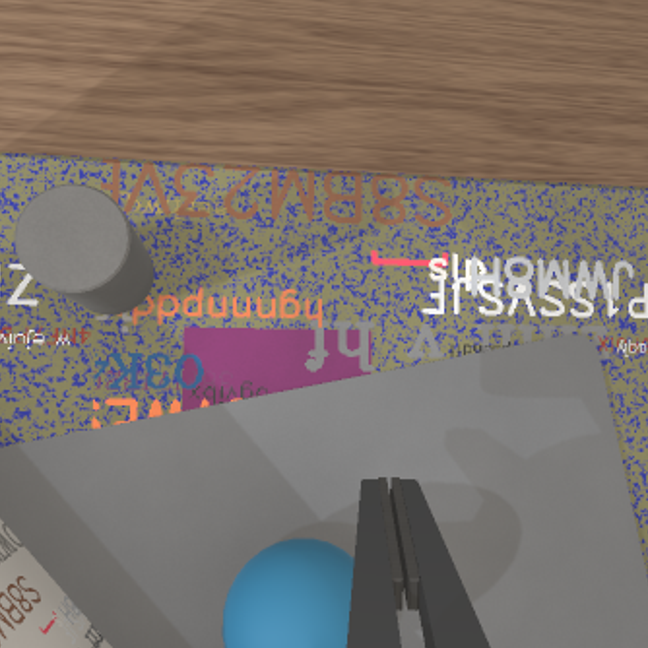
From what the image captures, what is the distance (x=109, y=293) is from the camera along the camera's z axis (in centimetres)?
16.4

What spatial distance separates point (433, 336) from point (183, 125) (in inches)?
35.86

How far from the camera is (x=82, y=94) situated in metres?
1.012

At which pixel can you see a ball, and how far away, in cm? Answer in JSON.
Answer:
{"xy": [291, 623], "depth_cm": 15.8}

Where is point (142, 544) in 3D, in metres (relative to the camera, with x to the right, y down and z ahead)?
(-0.054, 0.065, 0.194)

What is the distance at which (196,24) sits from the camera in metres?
1.048

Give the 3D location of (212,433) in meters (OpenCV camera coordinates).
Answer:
(-0.034, 0.033, 0.200)

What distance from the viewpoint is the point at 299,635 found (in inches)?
6.19

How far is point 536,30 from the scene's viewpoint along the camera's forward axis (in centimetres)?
113.3

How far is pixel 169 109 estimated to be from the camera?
102.9 centimetres

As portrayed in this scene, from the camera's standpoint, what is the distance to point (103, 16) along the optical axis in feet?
3.370

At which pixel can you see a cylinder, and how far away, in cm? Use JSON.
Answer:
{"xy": [84, 249], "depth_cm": 15.2}

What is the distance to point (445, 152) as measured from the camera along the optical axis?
3.572 ft

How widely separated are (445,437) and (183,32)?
100.6 cm
